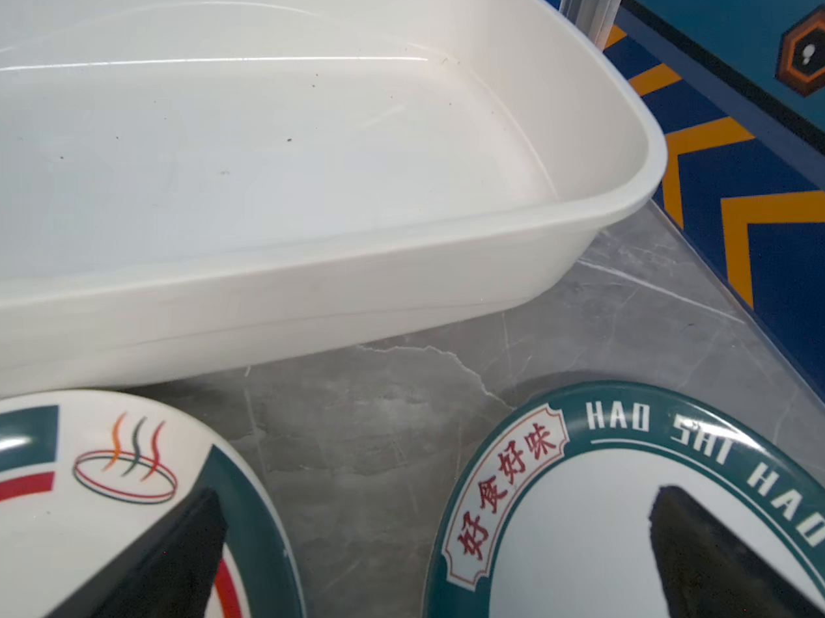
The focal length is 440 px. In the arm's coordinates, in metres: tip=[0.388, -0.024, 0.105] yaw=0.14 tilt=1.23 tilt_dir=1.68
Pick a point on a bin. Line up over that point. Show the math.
Bin: at (163, 321)
Where the gripper would land: (409, 592)
Error right in the image ≈ -0.090 m
Error up in the image ≈ 0.063 m
Image right, in the arm's axes = (cos(yaw), sin(yaw)) = (cos(0.14), sin(0.14)) = (0.990, 0.140)
Image up, in the arm's axes = (-sin(yaw), cos(yaw)) = (-0.140, 0.990)
Move = error right * image right + error up * image up = -0.090 * (0.990, 0.140) + 0.063 * (-0.140, 0.990) = (-0.098, 0.050) m
Goal = tip + move = (0.388, -0.024) + (-0.098, 0.050) = (0.290, 0.026) m
Distance to move = sqrt((-0.098)^2 + 0.050^2) = 0.110 m
Lined up before moving (within 0.02 m)? 0.110 >= 0.02, so no
